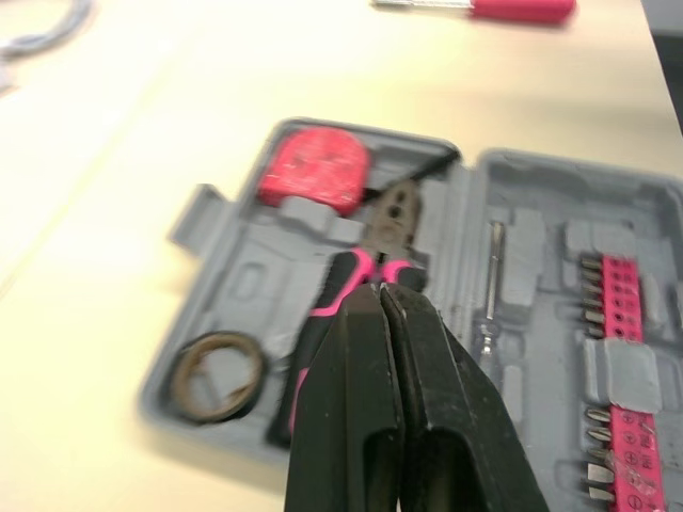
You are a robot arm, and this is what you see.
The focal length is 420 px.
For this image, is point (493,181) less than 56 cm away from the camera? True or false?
true
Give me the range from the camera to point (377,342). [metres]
0.070 m.
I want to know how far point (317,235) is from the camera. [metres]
0.232 m.
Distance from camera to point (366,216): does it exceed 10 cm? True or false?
true
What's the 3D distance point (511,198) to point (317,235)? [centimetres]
Estimated: 11.5 cm.
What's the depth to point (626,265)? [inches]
It's about 8.2 in away.
